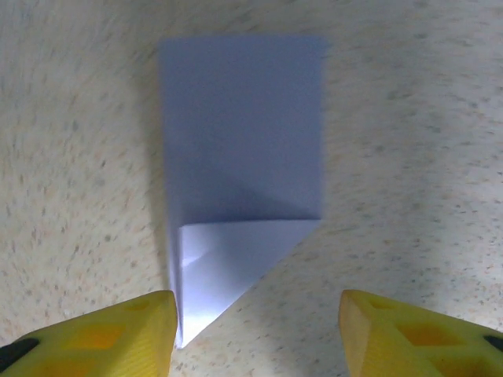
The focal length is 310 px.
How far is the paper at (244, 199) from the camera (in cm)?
19.2
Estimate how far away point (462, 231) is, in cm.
18.9
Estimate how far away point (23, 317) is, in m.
0.21
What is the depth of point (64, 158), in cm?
19.6
